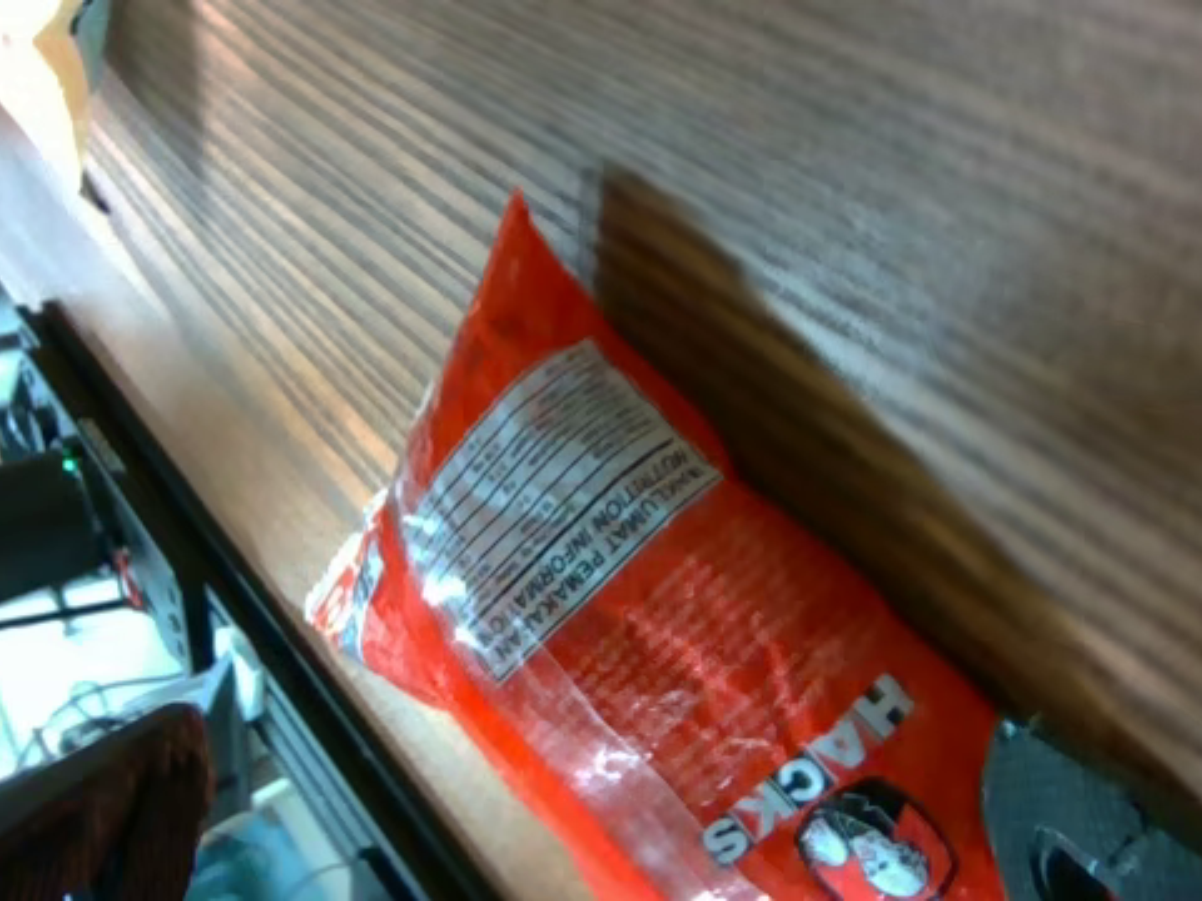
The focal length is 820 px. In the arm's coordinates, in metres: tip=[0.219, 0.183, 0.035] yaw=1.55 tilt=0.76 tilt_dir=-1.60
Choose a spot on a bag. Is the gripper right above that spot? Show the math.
Bag: at (629, 626)
Going straight down, the gripper lands at: (686, 676)
Offset right in the image ≈ -0.009 m
Offset up in the image ≈ 0.004 m
Image right, in the arm's axes = (cos(yaw), sin(yaw)) = (cos(1.55), sin(1.55)) = (0.021, 1.000)
Image up, in the arm's axes = (-sin(yaw), cos(yaw)) = (-1.000, 0.021)
Move = offset right · image right + offset up · image up = -0.009 · (0.021, 1.000) + 0.004 · (-1.000, 0.021) = (-0.004, -0.009) m
Target = tip + move = (0.219, 0.183) + (-0.004, -0.009) = (0.215, 0.174) m
Length of the move = √((-0.004)² + (-0.009)²) = 0.010 m
Lined up (within 0.02 m)? 0.010 < 0.02, so yes
